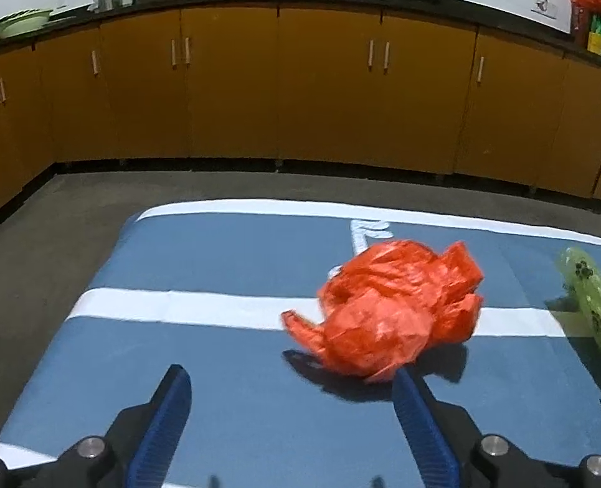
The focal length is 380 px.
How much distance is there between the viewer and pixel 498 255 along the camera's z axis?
0.30 metres

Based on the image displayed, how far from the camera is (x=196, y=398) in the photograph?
0.18 metres

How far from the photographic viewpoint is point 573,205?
158.6 cm

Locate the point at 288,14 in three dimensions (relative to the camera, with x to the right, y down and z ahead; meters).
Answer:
(-0.042, -0.858, 1.241)

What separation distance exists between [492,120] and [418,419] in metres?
1.62

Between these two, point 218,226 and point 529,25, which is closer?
point 218,226

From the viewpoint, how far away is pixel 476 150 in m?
1.48

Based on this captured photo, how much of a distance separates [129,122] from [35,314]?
0.95 m

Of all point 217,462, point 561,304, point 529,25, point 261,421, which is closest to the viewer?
point 217,462

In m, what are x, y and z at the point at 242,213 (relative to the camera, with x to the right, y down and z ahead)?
(-0.052, -0.028, 0.341)

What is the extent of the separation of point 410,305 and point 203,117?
1490 mm

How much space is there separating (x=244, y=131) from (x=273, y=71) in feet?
0.92

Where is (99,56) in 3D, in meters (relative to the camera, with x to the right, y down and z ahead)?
(-0.838, -0.818, 1.323)

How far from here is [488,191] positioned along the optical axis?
5.236ft

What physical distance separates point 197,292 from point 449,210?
134.9cm

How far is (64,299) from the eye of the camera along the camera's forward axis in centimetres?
95.3

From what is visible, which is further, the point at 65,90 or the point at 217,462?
the point at 65,90

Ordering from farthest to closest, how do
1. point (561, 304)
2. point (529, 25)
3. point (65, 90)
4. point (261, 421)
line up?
point (529, 25)
point (65, 90)
point (561, 304)
point (261, 421)

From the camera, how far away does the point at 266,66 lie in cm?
136.1

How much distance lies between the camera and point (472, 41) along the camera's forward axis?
122.3 centimetres

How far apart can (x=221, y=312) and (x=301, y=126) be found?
135.8 cm

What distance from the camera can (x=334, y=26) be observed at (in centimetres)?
125.8
